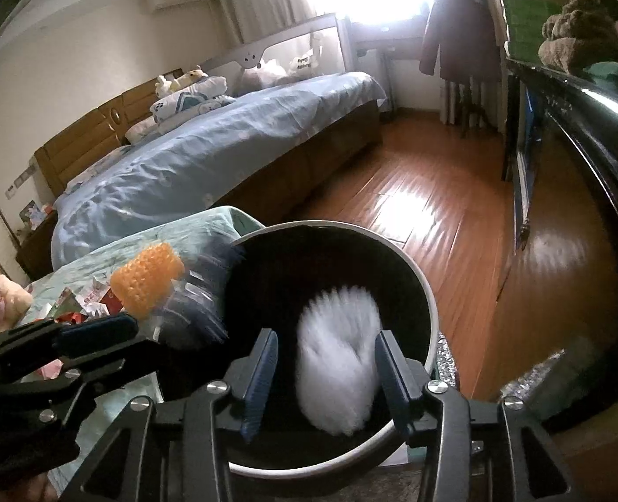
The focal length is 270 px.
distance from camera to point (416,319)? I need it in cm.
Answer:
Approx. 16.4 cm.
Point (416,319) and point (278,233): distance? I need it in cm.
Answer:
Approx. 14.1 cm.
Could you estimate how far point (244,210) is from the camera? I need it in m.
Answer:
Approx. 0.950 m.
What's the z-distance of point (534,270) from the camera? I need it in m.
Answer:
Approx. 0.260 m.
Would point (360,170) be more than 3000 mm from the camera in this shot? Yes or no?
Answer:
No.
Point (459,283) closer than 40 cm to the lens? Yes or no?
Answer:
No.
